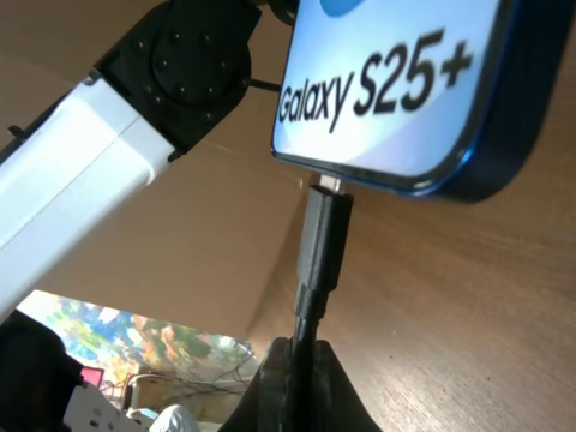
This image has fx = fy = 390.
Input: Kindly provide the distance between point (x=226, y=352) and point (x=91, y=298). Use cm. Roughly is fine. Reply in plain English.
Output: Estimated: 166 centimeters.
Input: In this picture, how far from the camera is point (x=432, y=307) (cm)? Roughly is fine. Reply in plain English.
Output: The depth is 43 centimeters.
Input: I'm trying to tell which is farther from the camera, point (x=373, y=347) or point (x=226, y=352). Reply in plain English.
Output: It's point (x=226, y=352).
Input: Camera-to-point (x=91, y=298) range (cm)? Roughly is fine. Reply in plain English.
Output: Estimated at 86 centimeters.
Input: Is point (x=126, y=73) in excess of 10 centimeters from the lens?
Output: Yes.
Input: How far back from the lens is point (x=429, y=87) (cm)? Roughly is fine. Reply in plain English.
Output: Roughly 4 centimeters from the viewpoint.
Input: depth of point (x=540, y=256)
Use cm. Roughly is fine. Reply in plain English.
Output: The depth is 33 centimeters.
